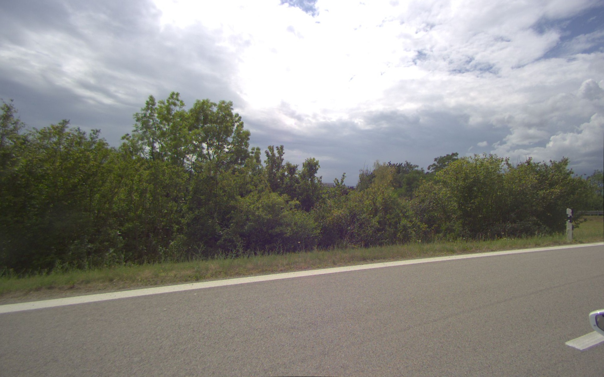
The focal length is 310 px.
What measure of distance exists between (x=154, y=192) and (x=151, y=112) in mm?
9240

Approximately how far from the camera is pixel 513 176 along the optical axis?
17877 mm

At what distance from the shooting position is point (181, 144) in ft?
49.2

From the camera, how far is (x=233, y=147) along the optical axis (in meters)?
17.2

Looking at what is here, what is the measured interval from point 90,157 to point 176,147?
501 centimetres

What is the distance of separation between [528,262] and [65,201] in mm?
11810

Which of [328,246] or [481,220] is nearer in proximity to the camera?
[328,246]

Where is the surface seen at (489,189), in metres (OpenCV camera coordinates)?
(10.12, -0.06, 16.90)

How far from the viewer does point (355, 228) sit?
506 inches

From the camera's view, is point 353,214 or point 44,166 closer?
point 44,166

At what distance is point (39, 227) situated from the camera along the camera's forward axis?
8.58 metres

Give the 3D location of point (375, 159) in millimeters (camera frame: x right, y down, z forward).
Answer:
(15737, -6694, 68183)

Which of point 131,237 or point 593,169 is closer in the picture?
point 131,237

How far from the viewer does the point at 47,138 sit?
9.62 meters

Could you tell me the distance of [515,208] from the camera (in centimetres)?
1702

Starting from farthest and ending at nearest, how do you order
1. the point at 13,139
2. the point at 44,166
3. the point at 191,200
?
the point at 191,200 > the point at 44,166 > the point at 13,139

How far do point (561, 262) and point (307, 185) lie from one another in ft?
36.7

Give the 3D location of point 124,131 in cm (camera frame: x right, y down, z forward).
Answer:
(-937, -296, 1610)

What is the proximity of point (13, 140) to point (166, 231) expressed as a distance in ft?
16.2

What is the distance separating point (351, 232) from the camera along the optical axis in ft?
43.9

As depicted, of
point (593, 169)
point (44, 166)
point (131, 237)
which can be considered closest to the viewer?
point (44, 166)

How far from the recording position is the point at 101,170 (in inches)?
369

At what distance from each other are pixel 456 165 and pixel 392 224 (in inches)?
201
